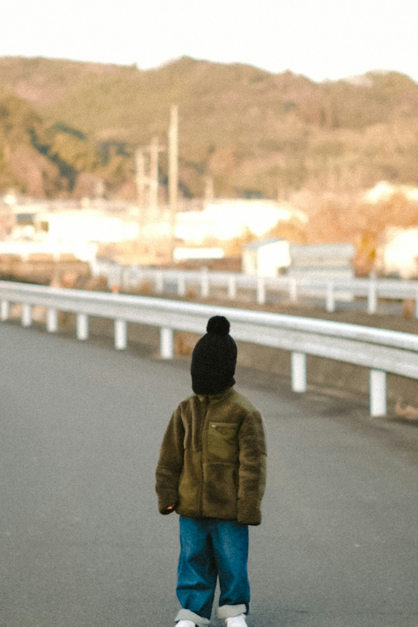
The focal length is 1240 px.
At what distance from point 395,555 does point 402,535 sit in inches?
19.6

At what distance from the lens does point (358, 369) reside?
62.7 feet

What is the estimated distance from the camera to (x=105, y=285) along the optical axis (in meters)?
39.8

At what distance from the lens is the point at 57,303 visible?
948 inches

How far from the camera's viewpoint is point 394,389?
17.7 meters

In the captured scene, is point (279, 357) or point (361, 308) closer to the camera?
point (279, 357)

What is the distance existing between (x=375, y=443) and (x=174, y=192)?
48654 millimetres

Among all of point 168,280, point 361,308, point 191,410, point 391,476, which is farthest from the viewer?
point 168,280

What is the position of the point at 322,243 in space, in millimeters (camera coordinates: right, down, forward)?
(5528, -3437, 60345)

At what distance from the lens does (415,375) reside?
1117 centimetres

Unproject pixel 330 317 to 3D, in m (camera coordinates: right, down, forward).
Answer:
(2.51, 0.08, 25.61)

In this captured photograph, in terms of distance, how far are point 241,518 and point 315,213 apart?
65327 mm

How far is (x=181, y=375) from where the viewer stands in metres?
16.4

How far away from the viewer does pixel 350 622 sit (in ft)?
17.8

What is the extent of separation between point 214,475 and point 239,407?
310mm

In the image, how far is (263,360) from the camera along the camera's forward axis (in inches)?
815

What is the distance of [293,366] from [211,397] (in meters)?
9.33

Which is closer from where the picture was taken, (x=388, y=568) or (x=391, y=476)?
(x=388, y=568)

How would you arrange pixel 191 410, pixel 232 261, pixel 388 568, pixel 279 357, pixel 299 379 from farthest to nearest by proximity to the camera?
pixel 232 261
pixel 279 357
pixel 299 379
pixel 388 568
pixel 191 410

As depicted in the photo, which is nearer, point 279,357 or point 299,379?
point 299,379

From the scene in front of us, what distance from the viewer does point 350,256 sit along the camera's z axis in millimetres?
45047

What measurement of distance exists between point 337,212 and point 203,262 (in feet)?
35.1

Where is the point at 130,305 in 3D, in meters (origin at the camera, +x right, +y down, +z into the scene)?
(-1.27, -0.13, 20.06)
